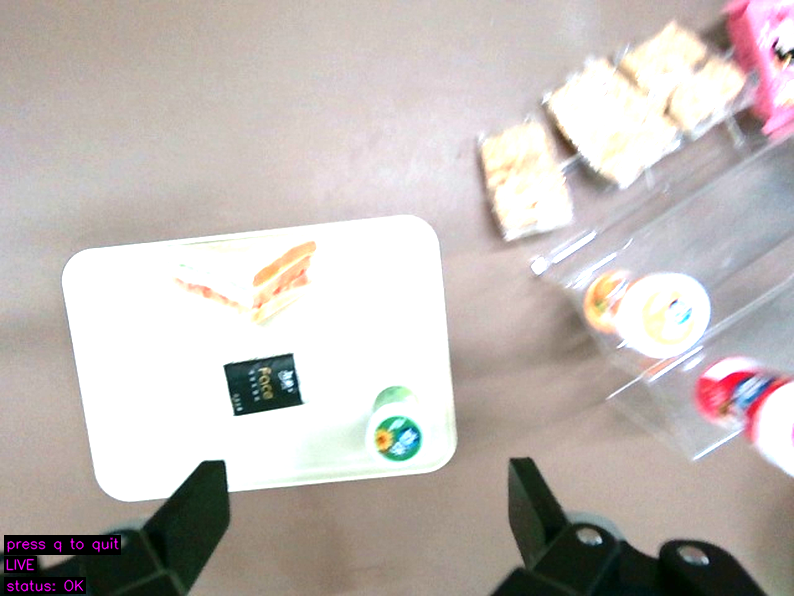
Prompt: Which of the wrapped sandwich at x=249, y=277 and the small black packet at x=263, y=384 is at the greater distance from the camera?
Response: the small black packet

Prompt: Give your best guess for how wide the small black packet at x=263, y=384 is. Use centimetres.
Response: 7.1 centimeters

